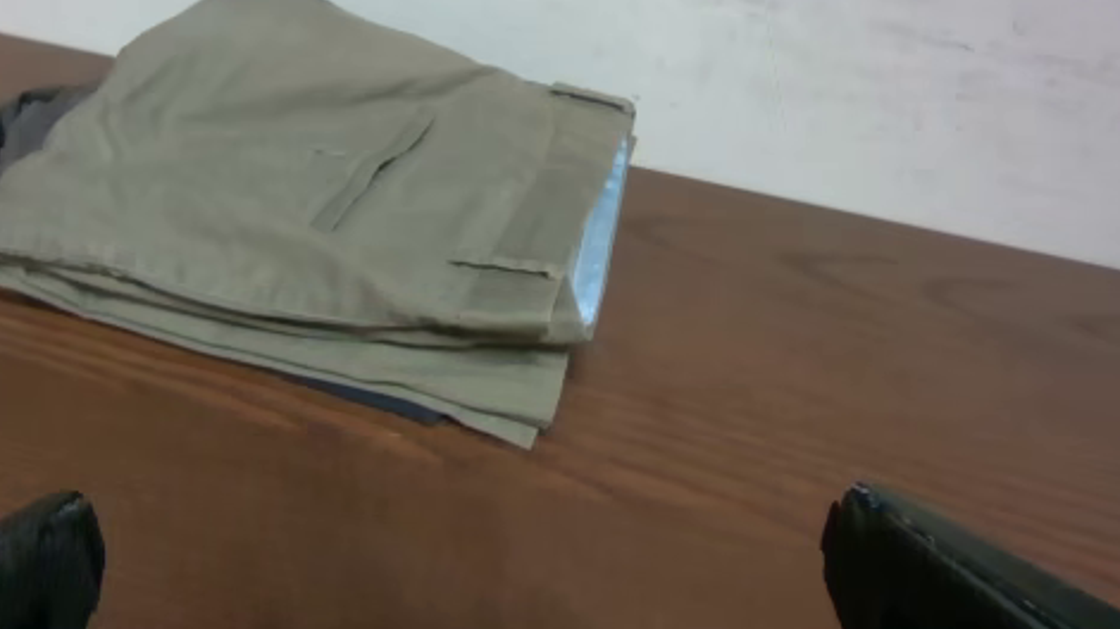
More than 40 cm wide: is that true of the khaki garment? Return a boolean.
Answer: False
